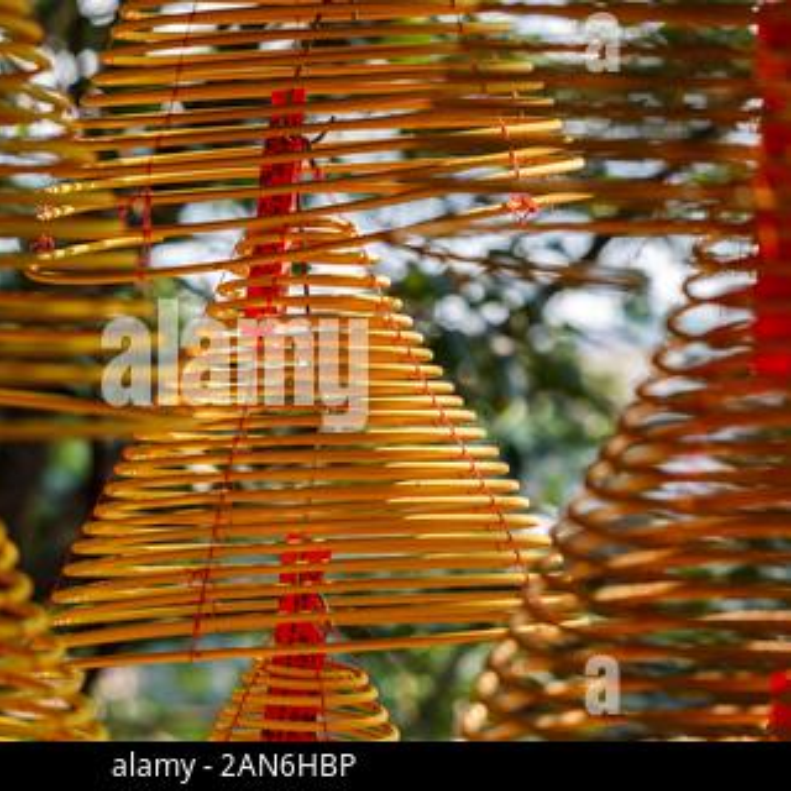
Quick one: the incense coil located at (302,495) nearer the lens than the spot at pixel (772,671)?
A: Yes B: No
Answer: B: No
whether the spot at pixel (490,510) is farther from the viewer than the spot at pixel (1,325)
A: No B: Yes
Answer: B: Yes
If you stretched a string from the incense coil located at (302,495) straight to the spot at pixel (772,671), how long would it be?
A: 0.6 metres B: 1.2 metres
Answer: A: 0.6 metres
